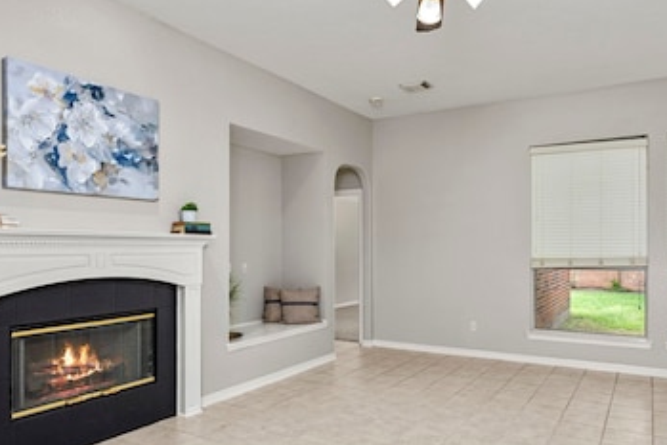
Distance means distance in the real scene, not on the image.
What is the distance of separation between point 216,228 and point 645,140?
424 centimetres

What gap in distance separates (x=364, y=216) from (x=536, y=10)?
3608 mm

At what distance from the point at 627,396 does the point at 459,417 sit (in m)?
1.65

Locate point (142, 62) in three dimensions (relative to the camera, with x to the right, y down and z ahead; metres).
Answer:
(-1.36, -1.14, 3.76)

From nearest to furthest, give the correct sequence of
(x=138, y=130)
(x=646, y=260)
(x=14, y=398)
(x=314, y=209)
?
1. (x=14, y=398)
2. (x=138, y=130)
3. (x=646, y=260)
4. (x=314, y=209)

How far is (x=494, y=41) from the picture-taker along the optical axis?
3974 millimetres

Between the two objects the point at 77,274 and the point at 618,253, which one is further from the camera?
the point at 618,253

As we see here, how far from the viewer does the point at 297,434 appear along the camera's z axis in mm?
3394

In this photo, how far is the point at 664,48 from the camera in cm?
404

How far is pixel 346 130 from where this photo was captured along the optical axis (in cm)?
607

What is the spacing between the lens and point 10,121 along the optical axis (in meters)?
3.00

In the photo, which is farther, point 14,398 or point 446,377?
point 446,377

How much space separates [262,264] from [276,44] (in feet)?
8.59

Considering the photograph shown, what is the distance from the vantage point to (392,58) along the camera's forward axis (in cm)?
443

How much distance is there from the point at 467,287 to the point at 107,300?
3914mm

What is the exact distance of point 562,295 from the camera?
5.41m

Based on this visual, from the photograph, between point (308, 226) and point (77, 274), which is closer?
point (77, 274)

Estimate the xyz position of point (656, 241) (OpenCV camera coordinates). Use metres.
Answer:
(3.21, 0.20, 4.69)

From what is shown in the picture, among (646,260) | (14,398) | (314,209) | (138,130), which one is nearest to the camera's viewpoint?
(14,398)

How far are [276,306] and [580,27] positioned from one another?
402 centimetres

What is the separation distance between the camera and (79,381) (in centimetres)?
332

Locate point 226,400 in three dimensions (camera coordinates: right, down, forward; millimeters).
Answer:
(-891, 1521, 4223)

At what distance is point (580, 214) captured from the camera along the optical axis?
17.0 feet
